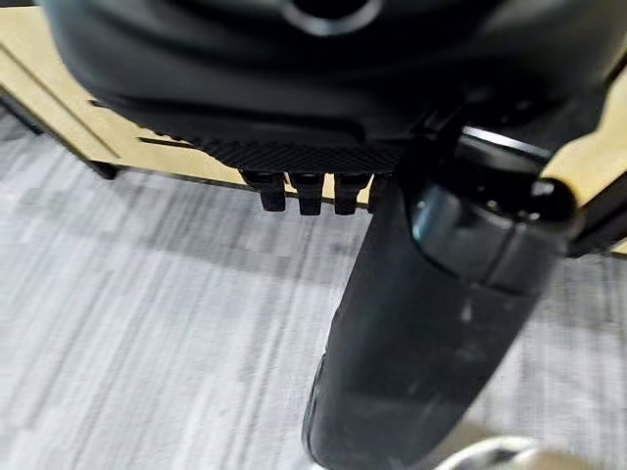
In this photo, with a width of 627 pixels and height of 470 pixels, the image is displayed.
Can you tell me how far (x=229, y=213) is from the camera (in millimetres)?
796

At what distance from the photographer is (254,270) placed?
2.337 feet

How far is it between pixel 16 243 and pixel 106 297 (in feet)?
1.30

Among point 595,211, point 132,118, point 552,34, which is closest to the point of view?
point 552,34

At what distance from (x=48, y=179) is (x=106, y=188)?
9.06 inches

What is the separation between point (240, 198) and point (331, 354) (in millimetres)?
793

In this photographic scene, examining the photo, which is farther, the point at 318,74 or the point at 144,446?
the point at 144,446

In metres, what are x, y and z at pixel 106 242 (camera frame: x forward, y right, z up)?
(0.815, -0.609, 0.017)

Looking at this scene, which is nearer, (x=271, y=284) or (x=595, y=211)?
(x=595, y=211)

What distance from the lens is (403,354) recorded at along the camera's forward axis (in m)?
0.06

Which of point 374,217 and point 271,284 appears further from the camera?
point 271,284

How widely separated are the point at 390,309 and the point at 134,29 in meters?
0.06

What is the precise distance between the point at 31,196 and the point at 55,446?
75.0 centimetres

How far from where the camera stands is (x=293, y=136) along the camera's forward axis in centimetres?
6.0

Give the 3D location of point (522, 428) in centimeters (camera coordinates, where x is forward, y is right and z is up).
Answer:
(51.0, 33.2, -30.8)

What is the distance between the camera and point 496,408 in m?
0.53

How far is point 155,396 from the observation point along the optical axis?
2.019 ft

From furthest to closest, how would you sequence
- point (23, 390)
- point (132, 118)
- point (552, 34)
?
1. point (23, 390)
2. point (132, 118)
3. point (552, 34)

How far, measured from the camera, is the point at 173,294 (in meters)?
0.72

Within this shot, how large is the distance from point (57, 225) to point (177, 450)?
0.74 metres

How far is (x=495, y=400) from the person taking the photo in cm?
53.1

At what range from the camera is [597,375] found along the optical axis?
0.53m

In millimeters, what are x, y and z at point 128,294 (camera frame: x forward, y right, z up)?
(735, -492, -113)
